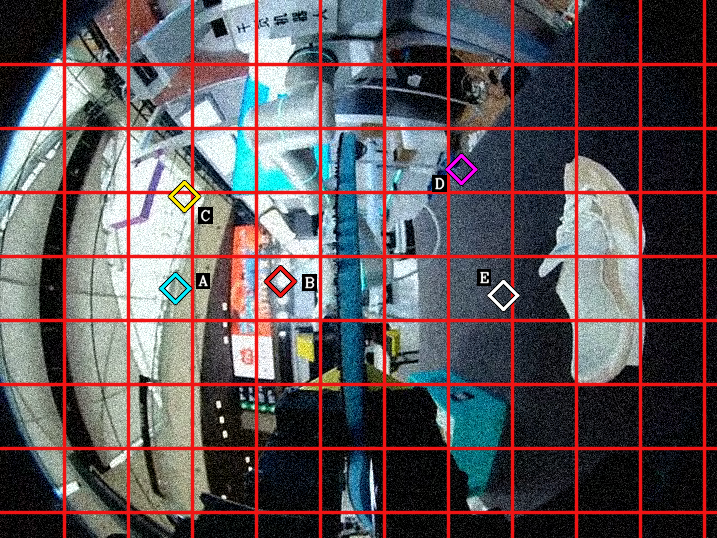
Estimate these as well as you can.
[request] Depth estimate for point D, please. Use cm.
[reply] Point D sits about 61.3 cm away.
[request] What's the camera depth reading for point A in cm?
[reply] Around 441.6 cm.
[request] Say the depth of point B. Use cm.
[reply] I'd say 644.6 cm.
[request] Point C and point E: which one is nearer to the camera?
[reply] The nearer one is point E.
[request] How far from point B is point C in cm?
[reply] It's about 353.0 cm.
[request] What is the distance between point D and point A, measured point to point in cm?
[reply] Roughly 599.4 cm.
